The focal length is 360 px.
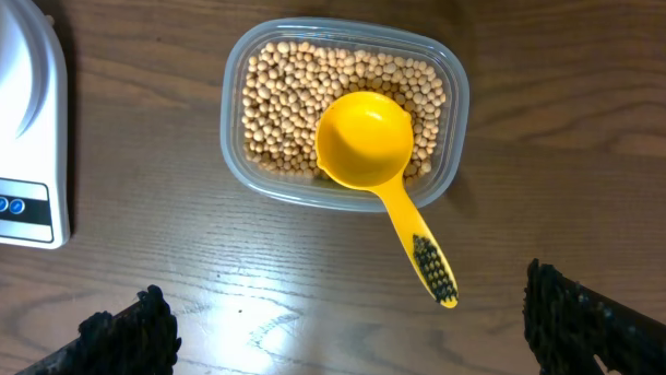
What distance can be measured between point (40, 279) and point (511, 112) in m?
0.453

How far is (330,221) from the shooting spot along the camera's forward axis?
0.318m

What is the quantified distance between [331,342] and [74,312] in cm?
24.6

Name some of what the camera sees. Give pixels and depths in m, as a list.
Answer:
- spoon [365,140]: 0.244 m
- tub [453,96]: 0.229 m

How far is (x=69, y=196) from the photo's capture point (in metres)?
0.318

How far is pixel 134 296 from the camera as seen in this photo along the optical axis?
0.333 metres

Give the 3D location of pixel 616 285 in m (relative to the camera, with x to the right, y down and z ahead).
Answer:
(0.261, 0.090, 0.322)

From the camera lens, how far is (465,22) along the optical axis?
0.287 metres

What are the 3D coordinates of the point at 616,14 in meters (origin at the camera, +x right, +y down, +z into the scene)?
(0.233, -0.142, 0.285)

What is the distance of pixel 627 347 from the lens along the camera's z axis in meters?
0.061

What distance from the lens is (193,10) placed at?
0.289 metres

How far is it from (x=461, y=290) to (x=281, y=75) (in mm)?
244

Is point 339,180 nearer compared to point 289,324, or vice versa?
point 339,180

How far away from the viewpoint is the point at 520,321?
1.083 feet

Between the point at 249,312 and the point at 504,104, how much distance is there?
29.5 centimetres

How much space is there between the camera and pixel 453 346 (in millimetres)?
336

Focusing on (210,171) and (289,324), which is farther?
(289,324)

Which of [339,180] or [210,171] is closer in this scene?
[339,180]
